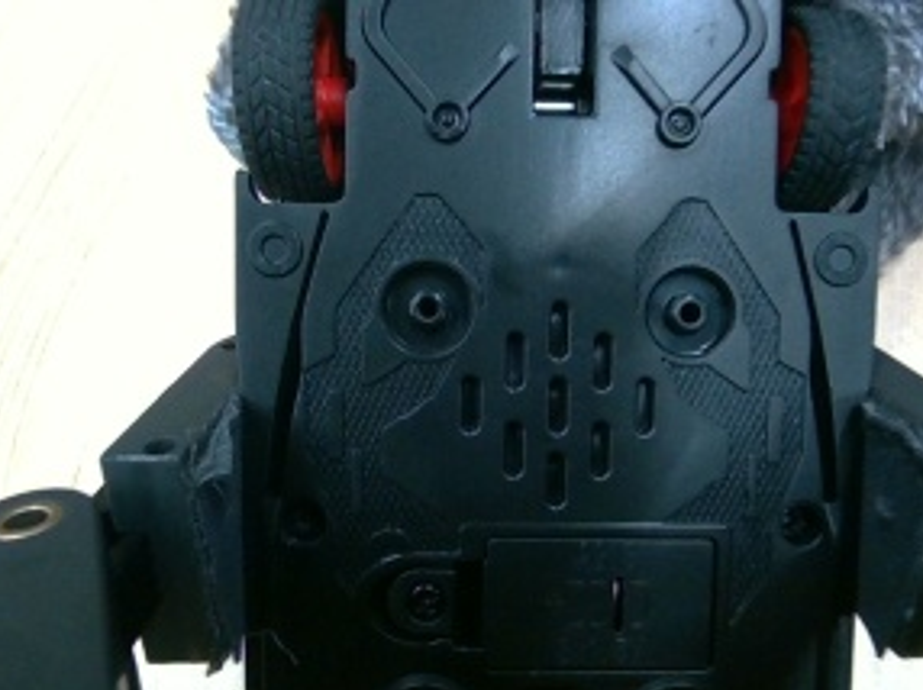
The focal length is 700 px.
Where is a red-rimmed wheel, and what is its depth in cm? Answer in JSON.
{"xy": [288, 72], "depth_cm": 7.7}
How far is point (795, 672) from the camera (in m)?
0.083
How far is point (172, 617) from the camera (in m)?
0.075
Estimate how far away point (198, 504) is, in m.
0.072
